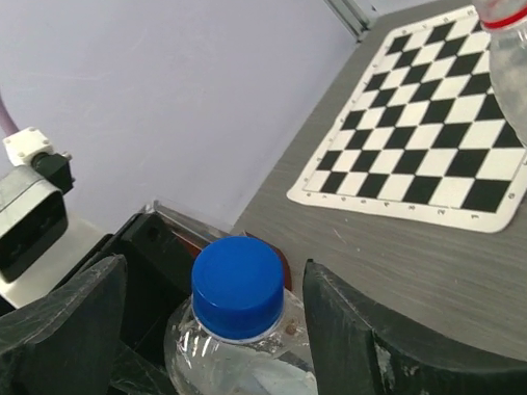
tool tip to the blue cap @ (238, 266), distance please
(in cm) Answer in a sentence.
The blue cap @ (238, 266) lies roughly 1.3 centimetres from the fingertips.
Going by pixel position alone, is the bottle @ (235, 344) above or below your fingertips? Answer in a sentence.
The bottle @ (235, 344) appears below the fingertips in the picture.
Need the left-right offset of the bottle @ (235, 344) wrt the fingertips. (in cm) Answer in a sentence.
To line the gripper up with the bottle @ (235, 344), it needs to move 0.8 centimetres right.
